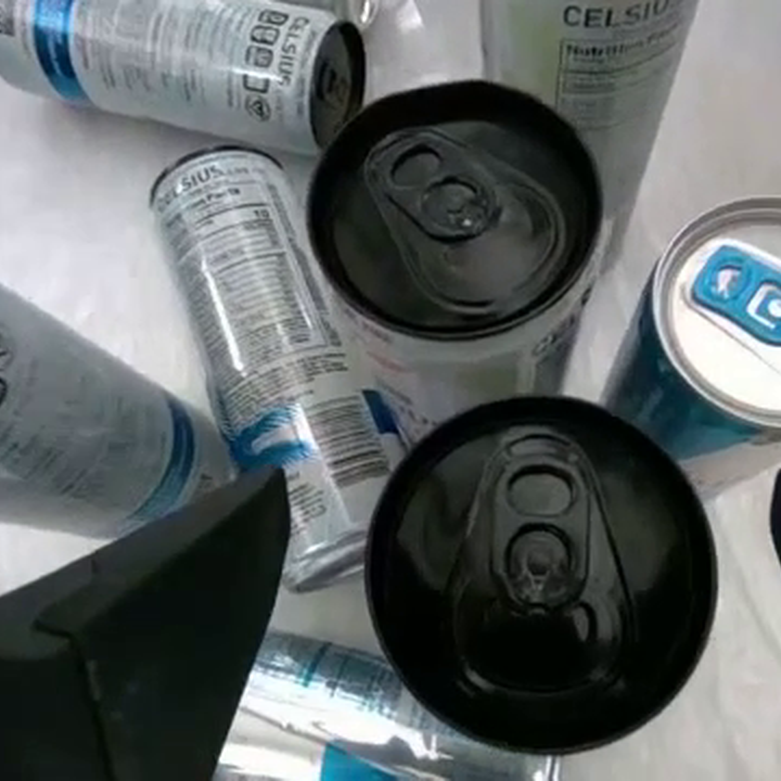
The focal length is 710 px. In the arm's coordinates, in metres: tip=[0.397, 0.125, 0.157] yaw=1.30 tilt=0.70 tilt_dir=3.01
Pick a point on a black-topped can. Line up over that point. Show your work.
Black-topped can: pixel (539, 552)
Where the gripper would land: (538, 508)
Error right in the image ≈ 0.000 m
Error up in the image ≈ -0.006 m
Image right, in the arm's axes = (cos(yaw), sin(yaw)) = (cos(1.30), sin(1.30)) = (0.267, 0.964)
Image up, in the arm's axes = (-sin(yaw), cos(yaw)) = (-0.964, 0.267)
Move = error right × image right + error up × image up = 0.000 × (0.267, 0.964) + (-0.006) × (-0.964, 0.267) = (0.006, -0.002) m
New position = tip + move = (0.397, 0.125) + (0.006, -0.002) = (0.403, 0.123) m
Length of the move = √(0.006² + (-0.002)²) = 0.006 m
Lined up before the move (within 0.02 m)? 0.006 < 0.02, so yes
